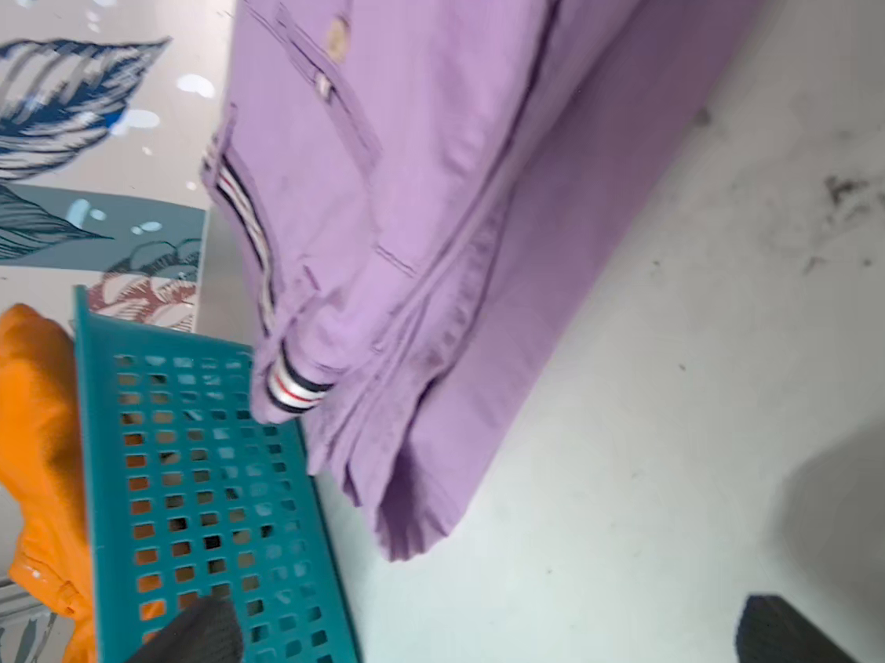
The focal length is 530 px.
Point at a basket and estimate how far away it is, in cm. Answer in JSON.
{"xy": [206, 523], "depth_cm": 24.4}
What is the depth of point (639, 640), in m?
0.132
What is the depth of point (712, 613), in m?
0.117
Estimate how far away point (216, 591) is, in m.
0.228
